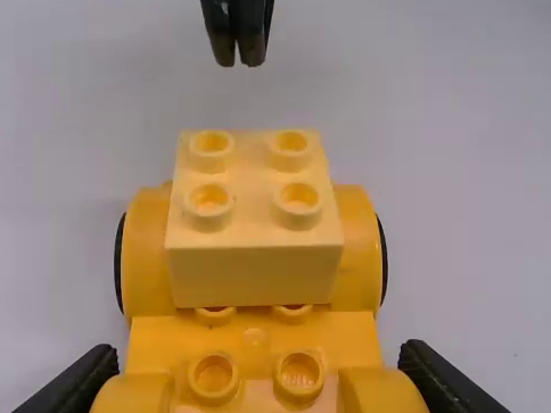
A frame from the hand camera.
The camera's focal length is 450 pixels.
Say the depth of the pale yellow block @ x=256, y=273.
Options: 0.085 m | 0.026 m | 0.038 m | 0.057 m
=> 0.085 m
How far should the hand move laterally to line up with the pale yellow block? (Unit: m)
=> left: 0.001 m
